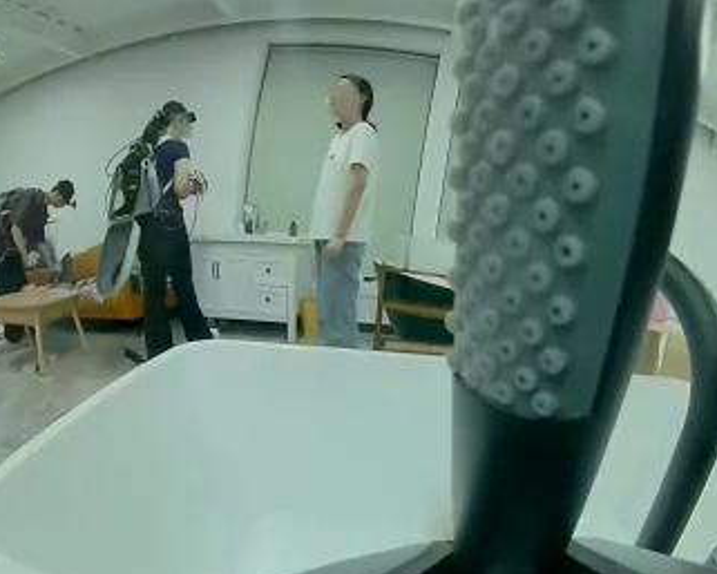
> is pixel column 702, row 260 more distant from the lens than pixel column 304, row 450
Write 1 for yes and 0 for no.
1
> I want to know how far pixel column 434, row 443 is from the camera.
0.75 meters
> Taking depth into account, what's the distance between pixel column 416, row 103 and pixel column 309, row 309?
1.95 meters
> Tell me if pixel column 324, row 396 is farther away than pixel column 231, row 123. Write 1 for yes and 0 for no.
0
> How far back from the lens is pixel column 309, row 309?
2.82 meters
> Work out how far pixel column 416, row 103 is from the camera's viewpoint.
2.96 meters
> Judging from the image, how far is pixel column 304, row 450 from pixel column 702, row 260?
3.97 meters
